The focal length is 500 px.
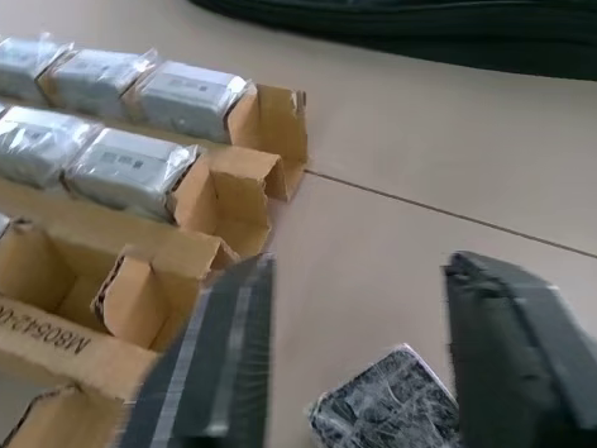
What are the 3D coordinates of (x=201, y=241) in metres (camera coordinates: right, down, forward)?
(-0.034, 0.006, 0.176)

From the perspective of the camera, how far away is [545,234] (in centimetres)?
20.3

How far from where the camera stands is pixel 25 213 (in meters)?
0.190

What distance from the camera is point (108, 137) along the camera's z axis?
197 mm

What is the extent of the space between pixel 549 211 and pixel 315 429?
0.140 metres

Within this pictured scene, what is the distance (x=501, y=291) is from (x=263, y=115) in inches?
6.45

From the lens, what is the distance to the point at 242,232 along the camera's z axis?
21.0 cm

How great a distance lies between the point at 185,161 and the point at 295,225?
2.26 inches

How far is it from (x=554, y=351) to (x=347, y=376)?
0.112 metres

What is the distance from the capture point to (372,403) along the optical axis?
0.142m

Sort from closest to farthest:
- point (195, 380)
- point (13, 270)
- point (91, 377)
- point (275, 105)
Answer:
point (195, 380)
point (91, 377)
point (13, 270)
point (275, 105)

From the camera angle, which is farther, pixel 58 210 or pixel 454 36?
pixel 454 36

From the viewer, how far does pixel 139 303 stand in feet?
0.558

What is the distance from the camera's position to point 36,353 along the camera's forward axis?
0.497 ft

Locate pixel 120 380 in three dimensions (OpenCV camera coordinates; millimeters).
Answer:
(-52, 46, 146)

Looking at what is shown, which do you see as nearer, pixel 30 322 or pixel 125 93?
pixel 30 322

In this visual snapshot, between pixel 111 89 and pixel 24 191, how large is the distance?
2.32 inches

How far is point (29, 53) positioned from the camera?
24.6cm

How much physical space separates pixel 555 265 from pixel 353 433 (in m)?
0.112

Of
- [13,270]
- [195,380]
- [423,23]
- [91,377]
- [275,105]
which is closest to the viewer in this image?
[195,380]

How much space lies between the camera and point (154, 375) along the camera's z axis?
65mm

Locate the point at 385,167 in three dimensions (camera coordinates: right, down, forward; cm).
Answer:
(4.1, -2.7, 23.6)

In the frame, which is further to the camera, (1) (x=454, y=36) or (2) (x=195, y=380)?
(1) (x=454, y=36)
